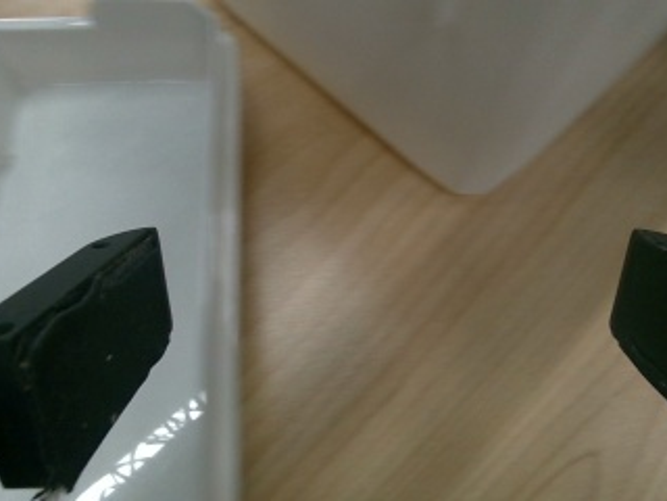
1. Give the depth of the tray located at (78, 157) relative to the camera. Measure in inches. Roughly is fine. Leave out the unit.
7
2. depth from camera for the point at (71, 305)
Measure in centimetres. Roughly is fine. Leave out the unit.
6
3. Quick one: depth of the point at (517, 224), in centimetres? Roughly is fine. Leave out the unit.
16
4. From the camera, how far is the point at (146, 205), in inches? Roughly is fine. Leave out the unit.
7
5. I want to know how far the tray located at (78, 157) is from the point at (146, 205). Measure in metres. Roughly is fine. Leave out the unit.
0.03
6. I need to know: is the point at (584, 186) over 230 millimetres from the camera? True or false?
false
